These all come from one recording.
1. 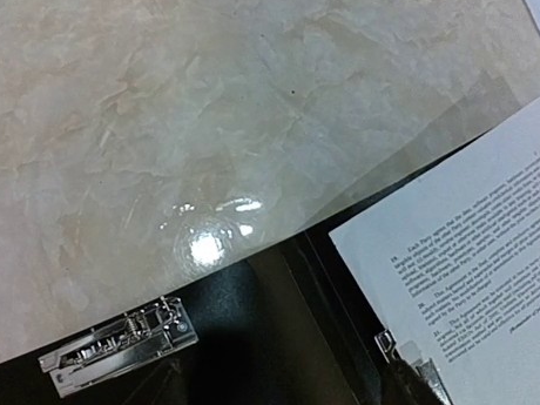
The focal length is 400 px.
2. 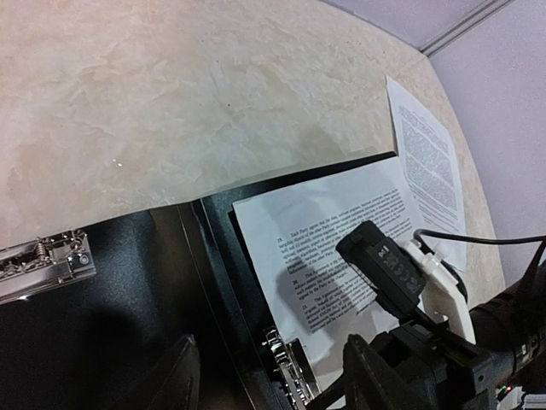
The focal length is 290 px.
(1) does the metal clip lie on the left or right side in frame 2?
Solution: left
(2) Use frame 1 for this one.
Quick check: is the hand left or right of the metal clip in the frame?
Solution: right
